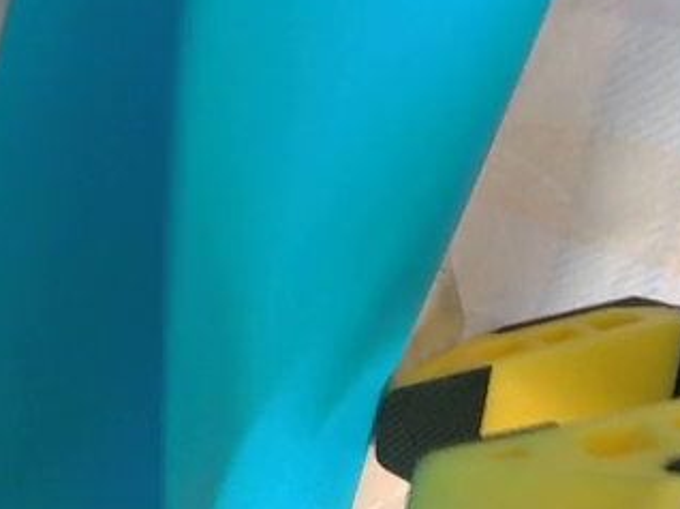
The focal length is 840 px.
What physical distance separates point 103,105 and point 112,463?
0.043m

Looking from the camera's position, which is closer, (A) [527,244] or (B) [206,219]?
(B) [206,219]

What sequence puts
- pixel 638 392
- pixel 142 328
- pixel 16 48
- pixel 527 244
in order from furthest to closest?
pixel 527 244 > pixel 638 392 > pixel 142 328 > pixel 16 48

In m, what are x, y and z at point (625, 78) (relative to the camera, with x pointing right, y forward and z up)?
(0.071, 0.213, 0.044)

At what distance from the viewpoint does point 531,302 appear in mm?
213

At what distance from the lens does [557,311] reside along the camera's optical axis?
23.1cm

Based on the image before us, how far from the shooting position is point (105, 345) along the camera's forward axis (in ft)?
0.305

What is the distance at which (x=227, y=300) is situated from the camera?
10.2cm

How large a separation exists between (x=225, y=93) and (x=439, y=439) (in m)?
0.091

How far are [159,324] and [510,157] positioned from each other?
0.320ft

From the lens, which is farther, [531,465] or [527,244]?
[527,244]

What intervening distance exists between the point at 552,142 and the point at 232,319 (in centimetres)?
10.8

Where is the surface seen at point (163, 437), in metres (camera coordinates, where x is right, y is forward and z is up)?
(-0.022, 0.102, -0.022)

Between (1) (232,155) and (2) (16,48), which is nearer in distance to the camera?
(2) (16,48)

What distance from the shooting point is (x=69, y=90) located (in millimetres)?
80

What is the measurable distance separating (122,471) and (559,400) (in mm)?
92

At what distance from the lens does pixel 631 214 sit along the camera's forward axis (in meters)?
0.259

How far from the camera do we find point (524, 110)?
0.170 m

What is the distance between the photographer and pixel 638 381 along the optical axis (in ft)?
0.544

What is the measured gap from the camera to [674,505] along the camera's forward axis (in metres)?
0.101

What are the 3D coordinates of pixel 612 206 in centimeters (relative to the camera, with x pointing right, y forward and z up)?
(7.6, 23.9, 1.3)

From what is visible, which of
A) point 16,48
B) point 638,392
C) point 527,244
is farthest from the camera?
point 527,244

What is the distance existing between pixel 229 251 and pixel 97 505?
3.5cm
